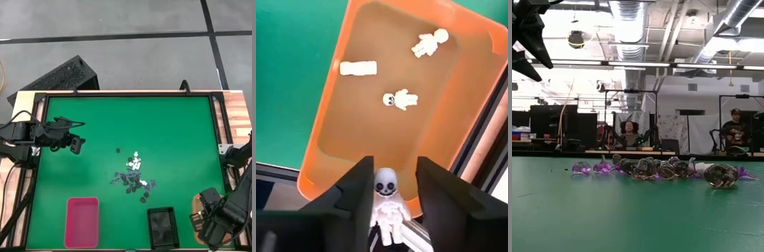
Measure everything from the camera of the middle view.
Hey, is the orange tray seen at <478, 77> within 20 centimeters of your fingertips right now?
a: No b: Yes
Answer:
b: Yes
